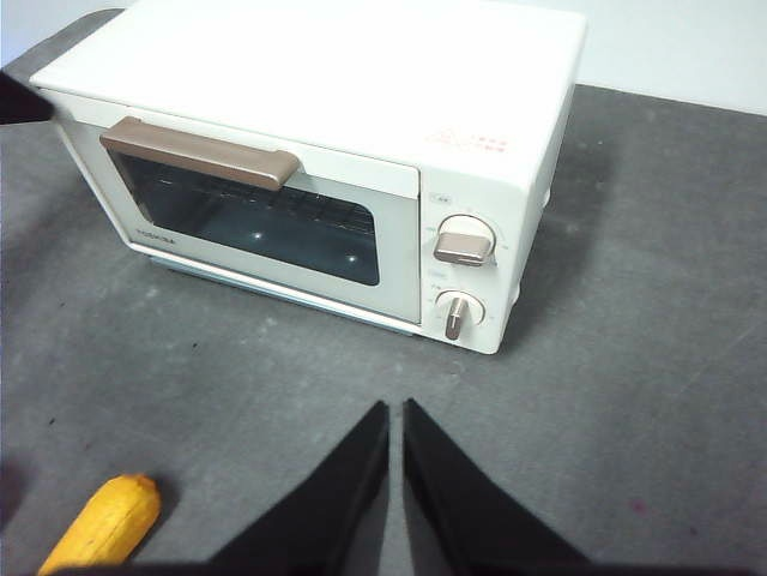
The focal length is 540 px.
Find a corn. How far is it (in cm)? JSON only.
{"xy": [109, 523], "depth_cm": 34.9}
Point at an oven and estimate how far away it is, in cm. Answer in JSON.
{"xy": [325, 72], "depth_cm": 37.4}
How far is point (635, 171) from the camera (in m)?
0.607
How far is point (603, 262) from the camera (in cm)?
52.6
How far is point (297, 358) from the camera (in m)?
0.468
